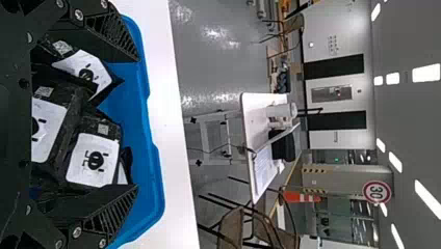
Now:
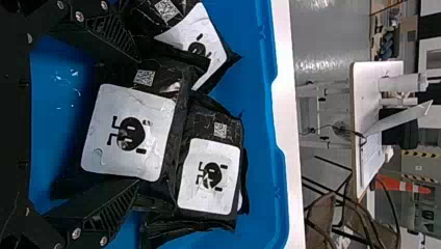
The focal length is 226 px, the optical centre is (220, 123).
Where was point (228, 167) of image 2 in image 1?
[109, 155]
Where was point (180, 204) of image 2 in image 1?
[68, 179]
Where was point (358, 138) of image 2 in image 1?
[250, 153]
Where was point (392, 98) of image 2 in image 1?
[277, 121]
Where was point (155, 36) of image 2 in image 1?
[52, 63]
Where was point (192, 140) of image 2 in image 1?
[80, 135]
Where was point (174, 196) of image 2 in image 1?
[62, 174]
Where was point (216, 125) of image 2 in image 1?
[100, 125]
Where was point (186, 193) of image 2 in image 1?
[74, 172]
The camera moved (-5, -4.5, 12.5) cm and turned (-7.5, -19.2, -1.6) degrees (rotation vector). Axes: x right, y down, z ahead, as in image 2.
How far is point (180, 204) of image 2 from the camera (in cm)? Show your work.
In image 1: (68, 179)
Lens distortion: small
Corrected for the turn = (68, 179) rotated by (7.5, 19.2, 1.6) degrees = (162, 140)
Shift in y = 140 − 204 = -64 px
Pixels from centre = 140 − 123 = 17 px
Depth = (focal length × move down − pixels from centre × move ahead) / shift = (226 × (-4.5) − 17 × 12.5) / (-64) = (-1017 − 212.5) / (-64) = -1229.5 / (-64) = 19.2 cm
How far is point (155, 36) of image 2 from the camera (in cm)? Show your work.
In image 1: (52, 63)
Lens distortion: small
Corrected for the turn = (52, 63) rotated by (7.5, 19.2, 1.6) degrees = (147, 39)
Shift in x = 147 − 155 = -8 px, too small to triangulate
Depth by eye ≈ 17.3 cm
